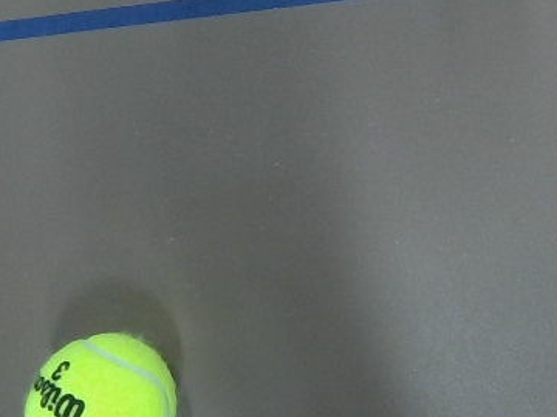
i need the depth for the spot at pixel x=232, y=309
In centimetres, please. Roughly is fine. 38 centimetres.
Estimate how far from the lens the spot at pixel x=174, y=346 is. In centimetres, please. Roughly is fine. 39 centimetres.
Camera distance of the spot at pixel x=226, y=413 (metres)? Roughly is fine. 0.39 metres.
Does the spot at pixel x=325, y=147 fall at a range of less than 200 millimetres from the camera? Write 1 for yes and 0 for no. 0
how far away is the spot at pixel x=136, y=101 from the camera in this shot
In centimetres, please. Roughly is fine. 37 centimetres.
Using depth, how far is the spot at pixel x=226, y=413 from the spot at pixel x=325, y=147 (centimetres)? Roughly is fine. 15 centimetres.
